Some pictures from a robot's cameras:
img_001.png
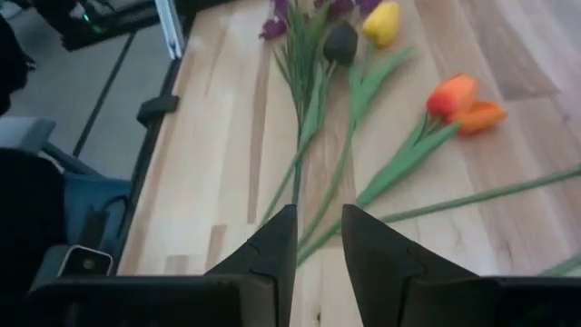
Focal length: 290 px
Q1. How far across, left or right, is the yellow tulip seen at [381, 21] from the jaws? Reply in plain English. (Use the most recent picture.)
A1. Estimate: 3 in to the right.

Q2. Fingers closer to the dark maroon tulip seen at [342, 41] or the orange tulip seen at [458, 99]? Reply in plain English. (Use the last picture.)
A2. the orange tulip

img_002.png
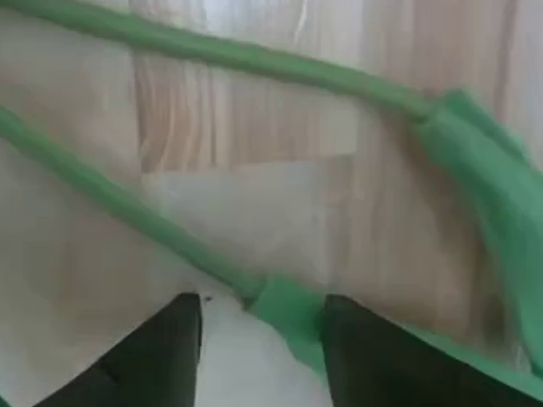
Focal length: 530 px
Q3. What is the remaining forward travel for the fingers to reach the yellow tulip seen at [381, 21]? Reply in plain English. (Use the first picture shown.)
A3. About 9 in, forward only.

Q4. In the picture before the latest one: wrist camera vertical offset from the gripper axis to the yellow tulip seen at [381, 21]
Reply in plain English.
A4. Estimate: 3 in up.

